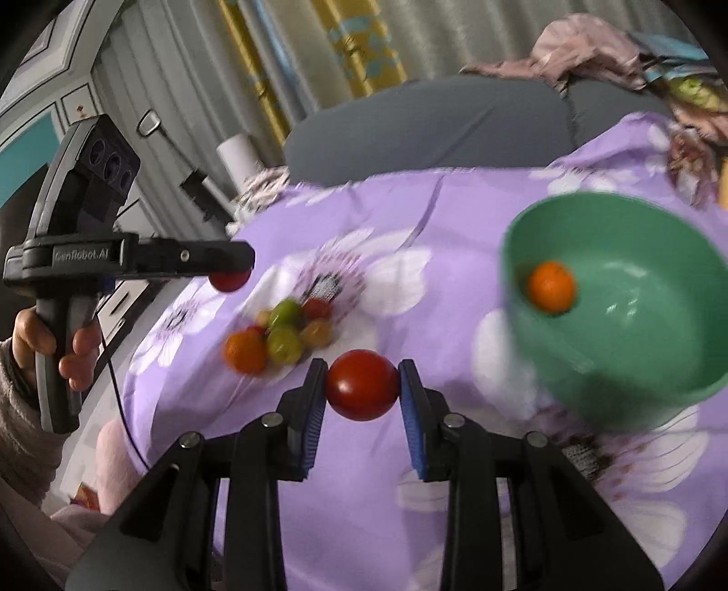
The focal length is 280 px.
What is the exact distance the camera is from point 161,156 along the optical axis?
147.1 cm

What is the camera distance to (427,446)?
68mm

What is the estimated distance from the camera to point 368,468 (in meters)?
0.155

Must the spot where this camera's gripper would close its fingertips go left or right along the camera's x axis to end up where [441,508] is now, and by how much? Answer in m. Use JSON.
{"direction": "right", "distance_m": 0.038}

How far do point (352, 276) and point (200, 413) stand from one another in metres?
0.222

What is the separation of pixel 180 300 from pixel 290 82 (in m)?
0.990

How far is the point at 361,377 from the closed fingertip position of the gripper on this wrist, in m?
0.026

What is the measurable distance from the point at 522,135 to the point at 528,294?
1.411 ft

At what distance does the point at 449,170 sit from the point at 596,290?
0.431 m

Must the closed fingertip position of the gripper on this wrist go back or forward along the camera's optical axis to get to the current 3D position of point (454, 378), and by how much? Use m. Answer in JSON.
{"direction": "forward", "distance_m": 0.044}

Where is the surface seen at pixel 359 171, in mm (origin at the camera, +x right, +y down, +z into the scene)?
(-13, -316, 652)

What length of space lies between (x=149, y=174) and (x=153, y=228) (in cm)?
53.4

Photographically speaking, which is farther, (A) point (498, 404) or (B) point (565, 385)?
(A) point (498, 404)

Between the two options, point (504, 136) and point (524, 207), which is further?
point (504, 136)

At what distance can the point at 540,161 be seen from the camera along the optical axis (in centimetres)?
43.5

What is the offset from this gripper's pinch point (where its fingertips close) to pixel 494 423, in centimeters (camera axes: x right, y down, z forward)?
(7.1, 3.4, 0.4)

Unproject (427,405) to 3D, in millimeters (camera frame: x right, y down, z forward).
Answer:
(20, 34, 83)

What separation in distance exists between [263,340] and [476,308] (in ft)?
0.667

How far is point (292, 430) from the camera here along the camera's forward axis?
0.231 ft

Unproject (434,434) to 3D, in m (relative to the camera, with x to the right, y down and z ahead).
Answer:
(0.020, 0.039, 0.072)

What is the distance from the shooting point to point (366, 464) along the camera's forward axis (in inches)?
6.24

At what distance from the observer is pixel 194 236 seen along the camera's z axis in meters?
1.987

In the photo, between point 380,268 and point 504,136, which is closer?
point 380,268

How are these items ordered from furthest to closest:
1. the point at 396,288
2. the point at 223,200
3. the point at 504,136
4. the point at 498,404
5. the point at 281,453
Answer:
the point at 223,200, the point at 504,136, the point at 396,288, the point at 498,404, the point at 281,453

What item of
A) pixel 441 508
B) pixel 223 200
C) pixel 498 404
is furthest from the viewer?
pixel 223 200

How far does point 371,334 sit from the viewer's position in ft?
0.860

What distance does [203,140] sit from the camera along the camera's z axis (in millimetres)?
1252
